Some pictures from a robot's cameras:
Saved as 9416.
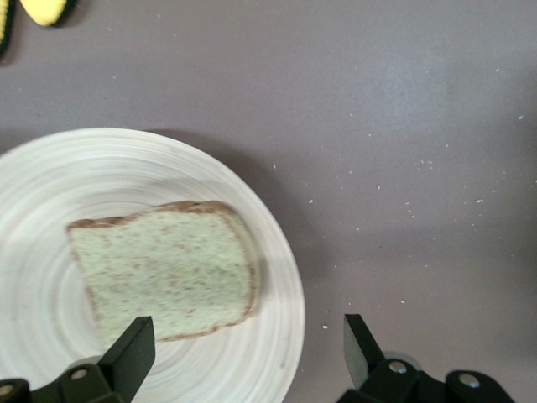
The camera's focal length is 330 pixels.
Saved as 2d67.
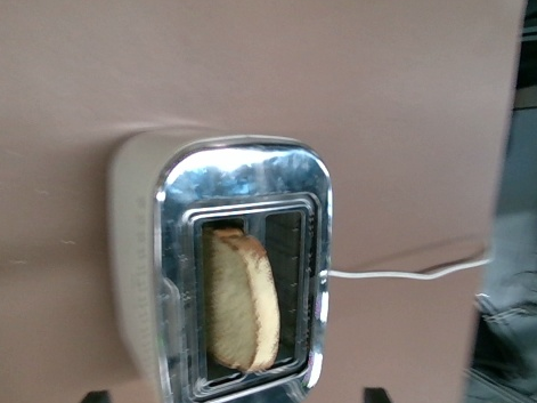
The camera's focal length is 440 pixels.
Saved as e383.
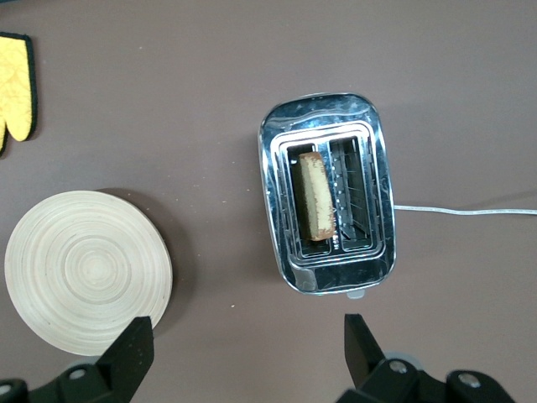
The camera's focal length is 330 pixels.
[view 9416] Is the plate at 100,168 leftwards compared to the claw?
Yes.
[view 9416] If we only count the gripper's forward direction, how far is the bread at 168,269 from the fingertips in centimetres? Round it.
7
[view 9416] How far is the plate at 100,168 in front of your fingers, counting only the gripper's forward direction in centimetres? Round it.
9
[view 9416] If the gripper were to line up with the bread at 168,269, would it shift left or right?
left
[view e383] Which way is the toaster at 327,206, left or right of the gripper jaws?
right
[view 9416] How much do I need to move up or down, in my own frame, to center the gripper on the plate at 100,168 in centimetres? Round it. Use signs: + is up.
8
